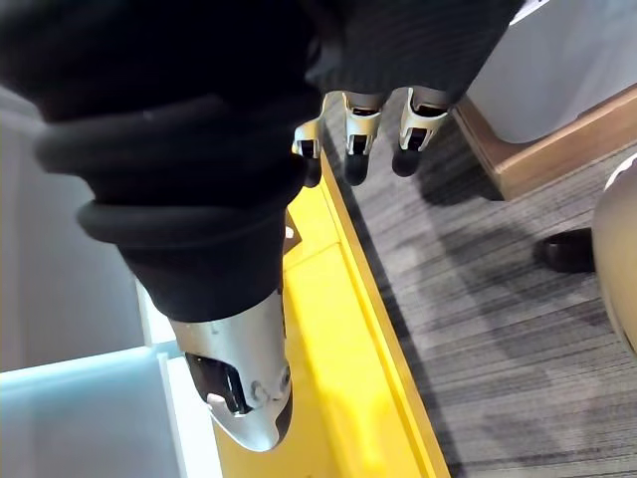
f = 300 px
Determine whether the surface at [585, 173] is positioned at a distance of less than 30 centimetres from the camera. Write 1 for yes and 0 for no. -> 0
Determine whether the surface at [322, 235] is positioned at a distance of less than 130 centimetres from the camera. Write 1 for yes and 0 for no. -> 1
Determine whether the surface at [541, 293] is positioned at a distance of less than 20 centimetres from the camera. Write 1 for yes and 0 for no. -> 0
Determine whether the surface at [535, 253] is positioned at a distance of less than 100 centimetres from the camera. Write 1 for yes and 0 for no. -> 1
